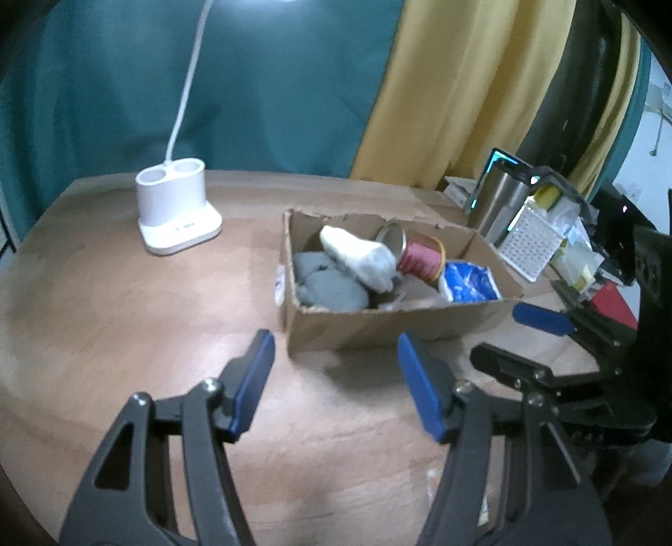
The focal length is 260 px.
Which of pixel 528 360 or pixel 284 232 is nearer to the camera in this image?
pixel 528 360

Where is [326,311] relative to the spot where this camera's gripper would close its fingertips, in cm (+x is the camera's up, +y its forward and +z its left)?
(1.0, 3.1, 0.5)

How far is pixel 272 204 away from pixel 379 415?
315 millimetres

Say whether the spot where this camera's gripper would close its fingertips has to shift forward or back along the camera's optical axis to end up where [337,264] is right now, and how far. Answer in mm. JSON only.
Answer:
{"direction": "forward", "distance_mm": 96}

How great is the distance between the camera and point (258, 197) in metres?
0.378

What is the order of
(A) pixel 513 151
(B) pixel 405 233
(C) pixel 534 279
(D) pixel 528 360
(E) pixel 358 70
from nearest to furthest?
(D) pixel 528 360
(B) pixel 405 233
(E) pixel 358 70
(C) pixel 534 279
(A) pixel 513 151

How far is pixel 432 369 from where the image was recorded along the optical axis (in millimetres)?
87

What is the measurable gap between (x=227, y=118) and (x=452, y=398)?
0.462 m

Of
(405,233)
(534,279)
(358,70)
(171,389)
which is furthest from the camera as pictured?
(534,279)

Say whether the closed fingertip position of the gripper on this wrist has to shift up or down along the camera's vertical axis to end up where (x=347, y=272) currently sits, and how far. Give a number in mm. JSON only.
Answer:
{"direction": "up", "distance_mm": 34}

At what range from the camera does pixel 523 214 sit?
13.95 inches

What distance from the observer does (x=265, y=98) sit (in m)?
0.340

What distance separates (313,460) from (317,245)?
8.06 inches

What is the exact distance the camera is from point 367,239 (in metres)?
0.283

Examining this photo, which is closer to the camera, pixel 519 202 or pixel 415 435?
pixel 415 435

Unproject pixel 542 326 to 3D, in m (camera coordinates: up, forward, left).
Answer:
(-0.044, 0.154, -0.166)

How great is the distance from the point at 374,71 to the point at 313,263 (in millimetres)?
364

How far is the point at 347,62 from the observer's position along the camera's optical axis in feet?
1.043

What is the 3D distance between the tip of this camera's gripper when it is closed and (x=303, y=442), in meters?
0.095

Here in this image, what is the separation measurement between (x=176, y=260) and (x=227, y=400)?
23.3 centimetres

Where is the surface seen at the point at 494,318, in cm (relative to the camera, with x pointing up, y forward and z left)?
(-5.2, 24.9, -18.1)

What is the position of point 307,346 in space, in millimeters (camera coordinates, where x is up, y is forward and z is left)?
(-60, 201, 22)

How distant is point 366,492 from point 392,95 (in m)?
0.537

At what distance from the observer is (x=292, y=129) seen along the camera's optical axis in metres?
0.399

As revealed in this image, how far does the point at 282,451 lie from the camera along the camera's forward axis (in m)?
0.148

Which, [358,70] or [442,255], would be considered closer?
[442,255]

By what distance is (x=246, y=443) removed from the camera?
0.476ft
